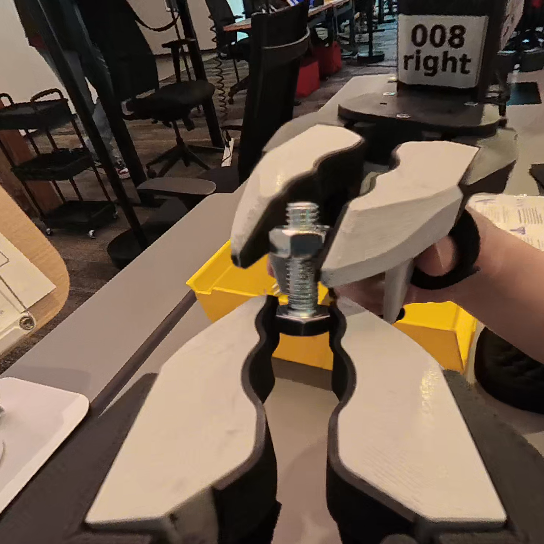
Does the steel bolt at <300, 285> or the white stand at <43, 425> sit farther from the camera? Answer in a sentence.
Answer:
As for the steel bolt at <300, 285> and the white stand at <43, 425>, the farther away is the white stand.
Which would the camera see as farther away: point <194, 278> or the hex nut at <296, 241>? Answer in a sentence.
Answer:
Of point <194, 278> and the hex nut at <296, 241>, the more remote from the camera is point <194, 278>.
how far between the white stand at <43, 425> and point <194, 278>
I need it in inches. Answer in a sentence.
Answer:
The straight-line distance between the white stand at <43, 425> and point <194, 278> is 9.0 in.
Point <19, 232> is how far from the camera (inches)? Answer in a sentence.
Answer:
As far as I can tell, point <19, 232> is 15.7 in from the camera.
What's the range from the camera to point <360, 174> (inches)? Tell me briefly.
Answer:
Point <360, 174> appears at a camera distance of 6.6 in.
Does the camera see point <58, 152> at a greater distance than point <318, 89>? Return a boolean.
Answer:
False
